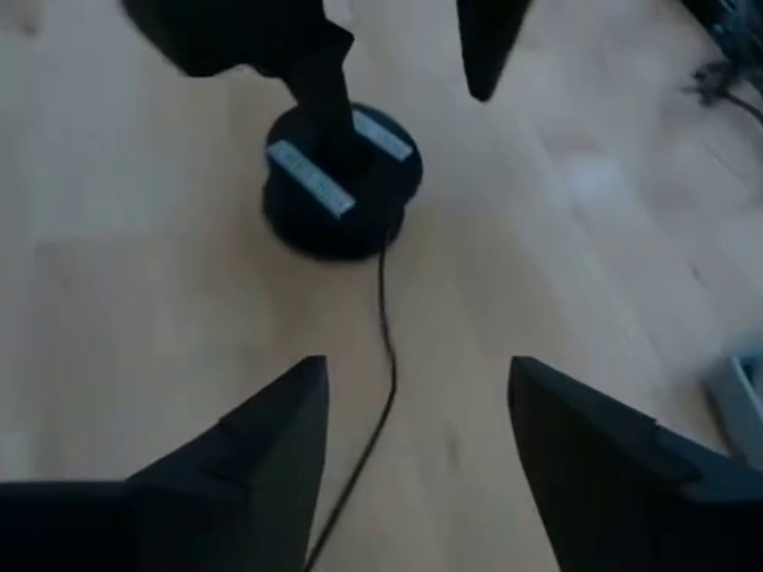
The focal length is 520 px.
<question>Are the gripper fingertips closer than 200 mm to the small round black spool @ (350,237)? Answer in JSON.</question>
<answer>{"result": true}</answer>
